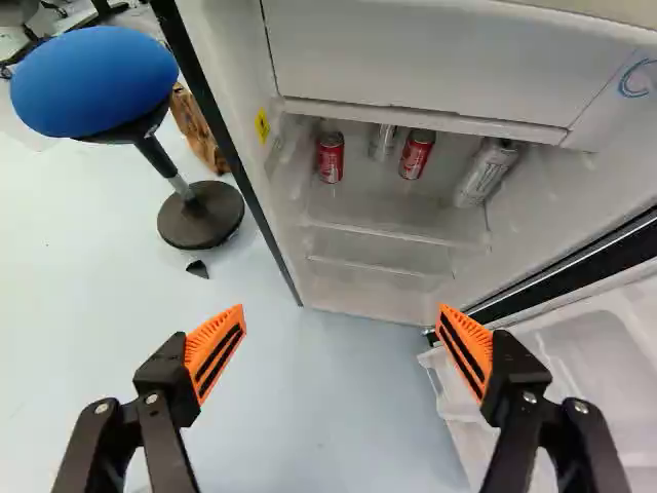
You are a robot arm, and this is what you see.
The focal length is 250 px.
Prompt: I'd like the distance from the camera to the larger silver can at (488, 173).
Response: About 43 centimeters.

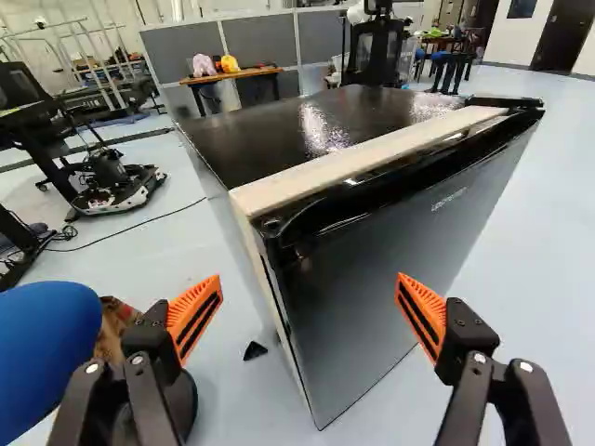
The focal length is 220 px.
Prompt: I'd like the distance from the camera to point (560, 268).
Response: About 99 centimeters.

